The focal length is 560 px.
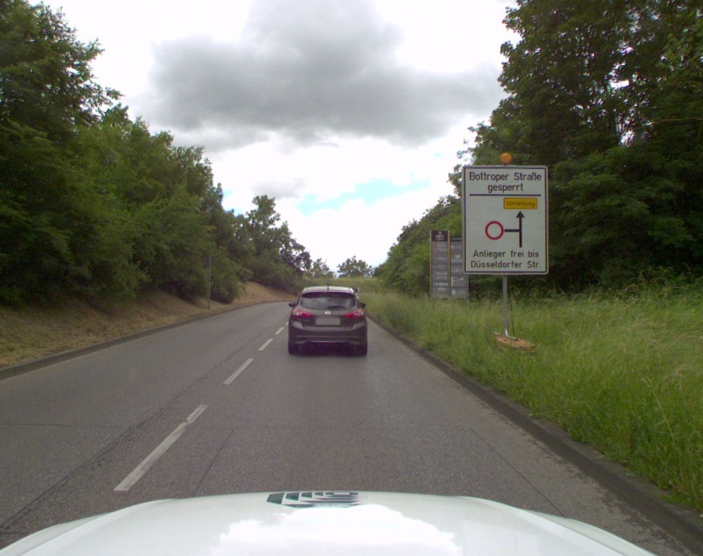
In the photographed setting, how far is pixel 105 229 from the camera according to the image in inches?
659

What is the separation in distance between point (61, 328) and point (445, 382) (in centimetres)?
1092

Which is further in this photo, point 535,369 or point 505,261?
point 505,261

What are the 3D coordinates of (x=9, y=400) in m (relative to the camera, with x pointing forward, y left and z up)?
(7.11, 4.59, -1.61)

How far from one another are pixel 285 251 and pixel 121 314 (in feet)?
175

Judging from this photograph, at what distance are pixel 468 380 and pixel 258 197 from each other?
6039 centimetres

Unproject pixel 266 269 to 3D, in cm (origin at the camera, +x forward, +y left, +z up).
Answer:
(5979, 943, 87)

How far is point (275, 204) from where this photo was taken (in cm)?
6947

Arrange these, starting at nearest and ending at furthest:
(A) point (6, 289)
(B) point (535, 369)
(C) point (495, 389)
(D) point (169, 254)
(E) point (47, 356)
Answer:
(B) point (535, 369), (C) point (495, 389), (E) point (47, 356), (A) point (6, 289), (D) point (169, 254)

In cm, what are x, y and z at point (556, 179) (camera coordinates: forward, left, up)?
(1935, -671, 324)

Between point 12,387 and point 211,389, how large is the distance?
117 inches

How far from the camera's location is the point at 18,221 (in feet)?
44.2

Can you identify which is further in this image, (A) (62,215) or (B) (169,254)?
(B) (169,254)

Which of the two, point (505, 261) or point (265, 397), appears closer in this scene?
point (265, 397)

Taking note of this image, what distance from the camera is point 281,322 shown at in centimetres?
2315

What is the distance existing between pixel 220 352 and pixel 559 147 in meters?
13.4

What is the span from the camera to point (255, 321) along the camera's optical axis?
23.6 m

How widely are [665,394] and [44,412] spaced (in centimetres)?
644

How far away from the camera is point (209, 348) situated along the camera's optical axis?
522 inches

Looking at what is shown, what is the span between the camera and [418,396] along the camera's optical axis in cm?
794

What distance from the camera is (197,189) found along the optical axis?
27512 millimetres

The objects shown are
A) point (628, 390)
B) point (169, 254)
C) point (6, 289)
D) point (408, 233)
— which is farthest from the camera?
point (408, 233)

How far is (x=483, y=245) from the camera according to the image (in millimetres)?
10725
